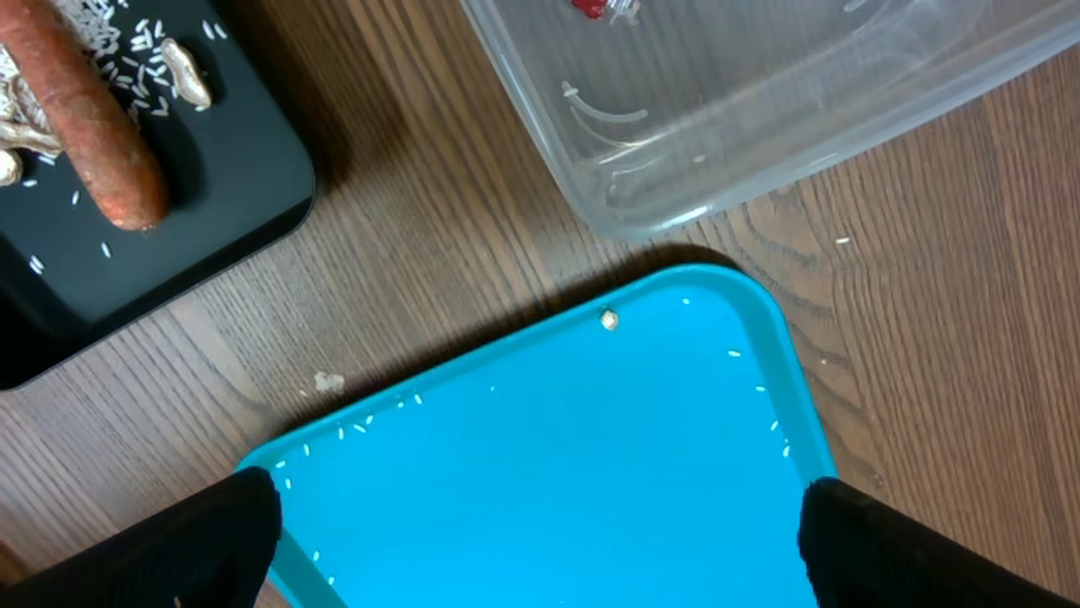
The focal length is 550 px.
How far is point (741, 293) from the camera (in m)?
0.258
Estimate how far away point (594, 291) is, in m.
0.269
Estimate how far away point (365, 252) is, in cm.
25.8
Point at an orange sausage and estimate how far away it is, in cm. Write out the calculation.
Pixel: (118, 168)
Opposite edges: (53, 129), (109, 92)
Size in pixels = √((109 − 53)² + (129 − 92)²) = 67 px
Real size ≈ 2.5 cm
Distance from the camera = focal length × real size ÷ size in pixels = 550 × 2.5 ÷ 67 = 20.5 cm
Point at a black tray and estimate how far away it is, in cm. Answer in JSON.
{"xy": [230, 152], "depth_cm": 23.9}
